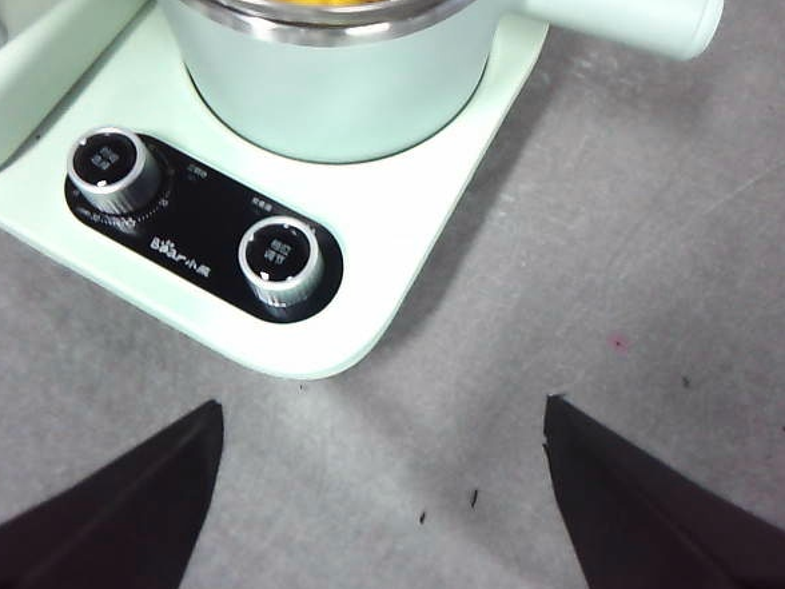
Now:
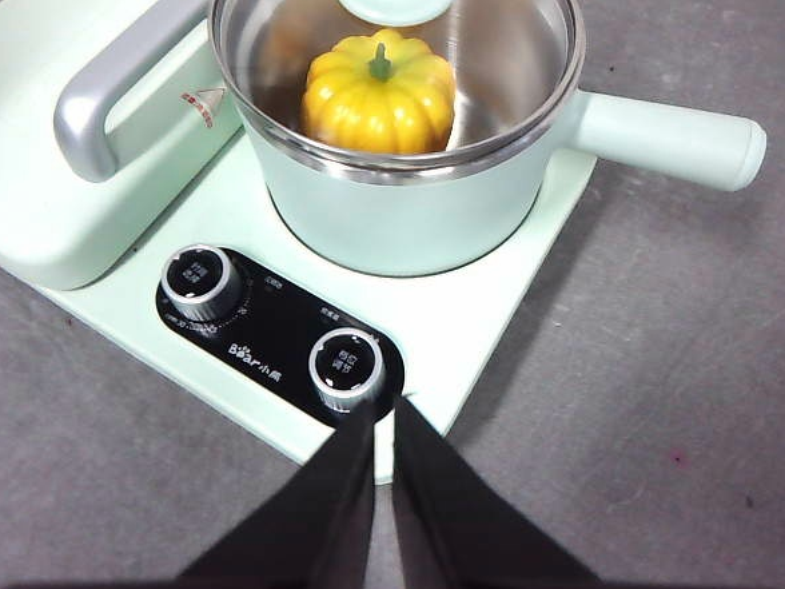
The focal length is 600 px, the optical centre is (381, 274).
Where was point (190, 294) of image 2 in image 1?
[101, 182]
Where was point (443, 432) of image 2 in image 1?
[385, 323]
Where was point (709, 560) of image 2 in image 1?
[646, 437]
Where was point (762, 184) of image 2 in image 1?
[713, 66]
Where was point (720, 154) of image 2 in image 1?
[675, 17]
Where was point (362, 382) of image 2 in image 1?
[297, 273]
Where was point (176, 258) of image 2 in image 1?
[83, 143]
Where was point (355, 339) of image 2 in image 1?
[288, 229]
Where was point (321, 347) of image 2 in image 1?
[251, 238]
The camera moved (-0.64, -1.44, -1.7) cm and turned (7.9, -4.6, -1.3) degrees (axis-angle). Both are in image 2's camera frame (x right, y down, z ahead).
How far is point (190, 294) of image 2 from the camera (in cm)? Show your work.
Same point in image 1: (101, 182)
Lens distortion: small
Without the rotation = (101, 182) rotated by (-7.9, 4.6, 1.3) degrees = (162, 262)
Parallax in y = 262 - 294 = -32 px
Pixels from centre = 262 - 274 = -12 px
Depth = (focal length × move down - pixels from centre × move ahead) / parallax = (600 × (-1.44) - (-12) × (-1.7)) / (-32) = (-864 - 20.4) / (-32) = -884.4 / (-32) = 27.6 cm
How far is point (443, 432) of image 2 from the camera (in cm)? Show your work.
Same point in image 1: (385, 323)
Lens distortion: small
Without the rotation = (385, 323) rotated by (-7.9, 4.6, 1.3) degrees = (432, 409)
Parallax in y = 409 - 432 = -23 px
Pixels from centre = 409 - 274 = 135 px
Depth = (focal length × move down - pixels from centre × move ahead) / parallax = (600 × (-1.44) - 135 × (-1.7)) / (-23) = (-864 - (-229.5)) / (-23) = -634.5 / (-23) = 27.6 cm
